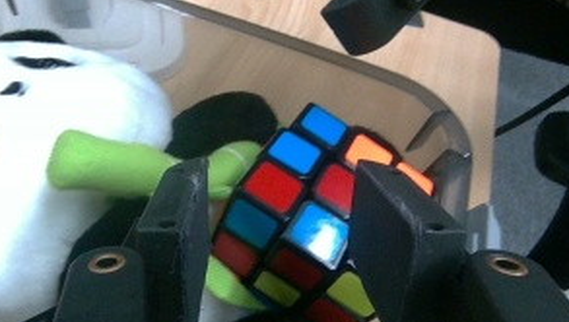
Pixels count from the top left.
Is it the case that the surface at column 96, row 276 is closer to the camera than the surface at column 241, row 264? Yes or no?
Yes

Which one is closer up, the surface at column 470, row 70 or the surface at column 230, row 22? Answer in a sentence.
In the depth comparison of the surface at column 470, row 70 and the surface at column 230, row 22, the closer one is the surface at column 230, row 22.

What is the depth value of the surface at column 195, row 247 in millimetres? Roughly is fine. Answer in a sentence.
The surface at column 195, row 247 is at a depth of 84 mm.

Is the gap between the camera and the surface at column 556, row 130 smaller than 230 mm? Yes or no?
No

